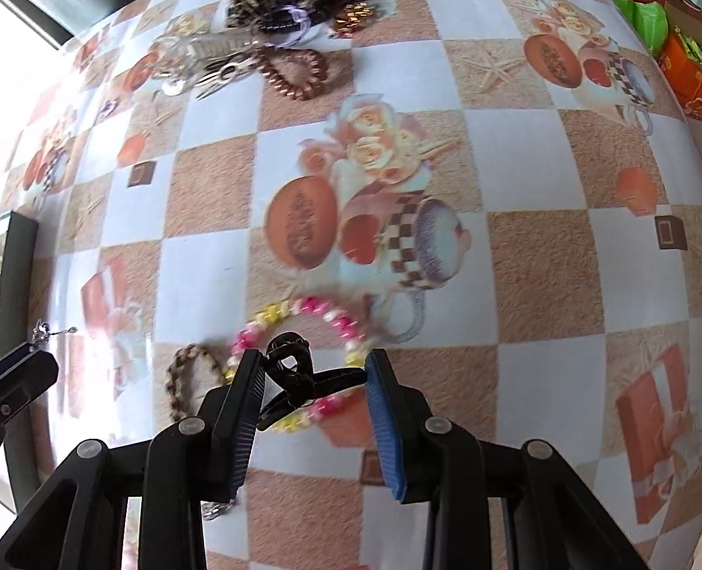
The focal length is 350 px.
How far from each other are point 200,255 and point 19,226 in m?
0.216

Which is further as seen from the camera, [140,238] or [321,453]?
[140,238]

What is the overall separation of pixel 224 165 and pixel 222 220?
38 mm

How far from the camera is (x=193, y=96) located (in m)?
0.220

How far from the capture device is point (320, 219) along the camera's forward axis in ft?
0.599

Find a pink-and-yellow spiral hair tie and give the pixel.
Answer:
(347, 327)

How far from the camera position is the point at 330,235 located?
0.590 feet

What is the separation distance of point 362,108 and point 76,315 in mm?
251

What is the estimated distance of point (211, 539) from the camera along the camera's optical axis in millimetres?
158

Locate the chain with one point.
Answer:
[45,332]

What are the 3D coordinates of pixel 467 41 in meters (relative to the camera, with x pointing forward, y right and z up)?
(0.188, 0.085, 0.164)

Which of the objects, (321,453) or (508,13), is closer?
(321,453)

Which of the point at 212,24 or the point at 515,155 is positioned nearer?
the point at 515,155

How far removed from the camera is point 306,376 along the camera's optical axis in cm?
12.3

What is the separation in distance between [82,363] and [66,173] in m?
0.186

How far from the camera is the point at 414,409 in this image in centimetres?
9.0

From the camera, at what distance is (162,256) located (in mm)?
196

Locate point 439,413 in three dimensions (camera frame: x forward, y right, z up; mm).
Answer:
(155, 43, -60)

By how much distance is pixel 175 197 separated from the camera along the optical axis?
0.668ft
